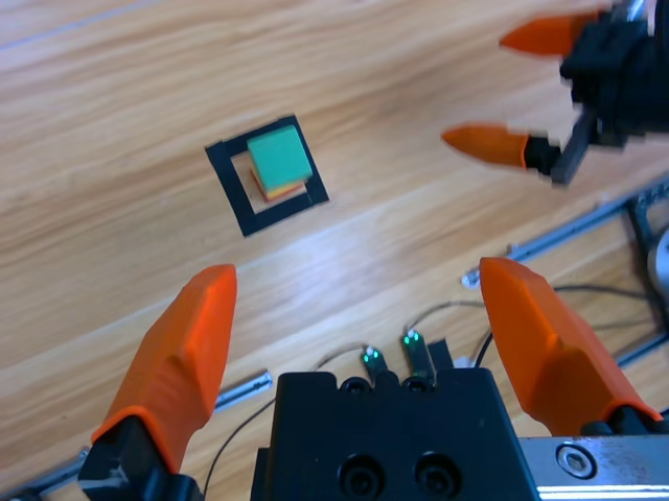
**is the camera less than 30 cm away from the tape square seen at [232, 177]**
No.

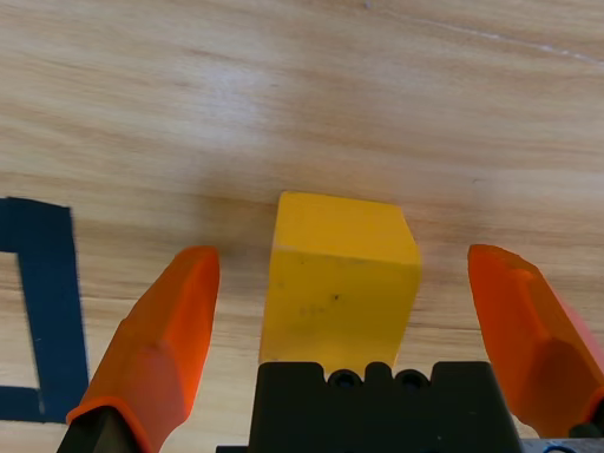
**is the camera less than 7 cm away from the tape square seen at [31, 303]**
No.

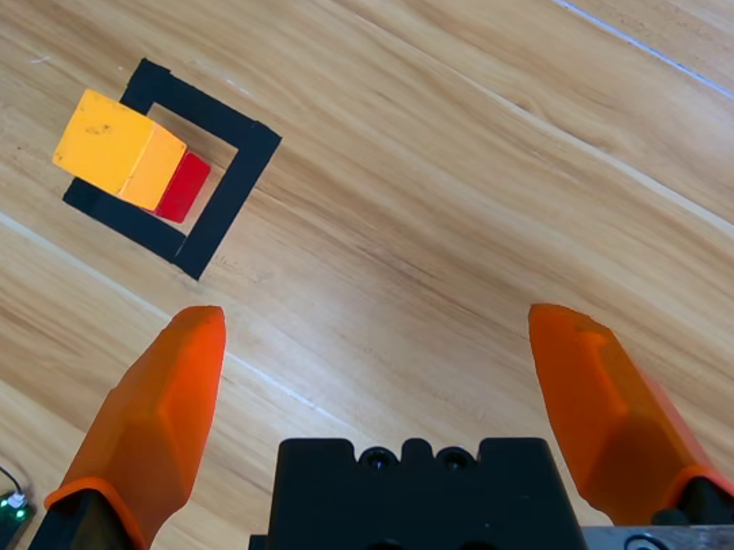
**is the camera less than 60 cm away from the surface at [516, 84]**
Yes.

